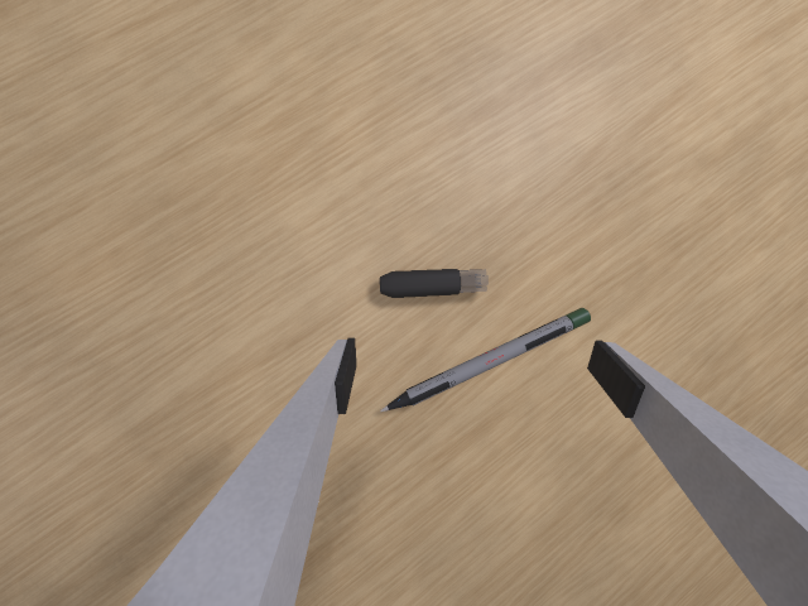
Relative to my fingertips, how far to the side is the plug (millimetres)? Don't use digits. left by five millimetres
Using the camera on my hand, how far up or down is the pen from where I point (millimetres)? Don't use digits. down by fifty-three millimetres
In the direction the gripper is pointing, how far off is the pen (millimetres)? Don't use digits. seventy-three millimetres
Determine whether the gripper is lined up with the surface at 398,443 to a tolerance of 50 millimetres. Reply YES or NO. NO
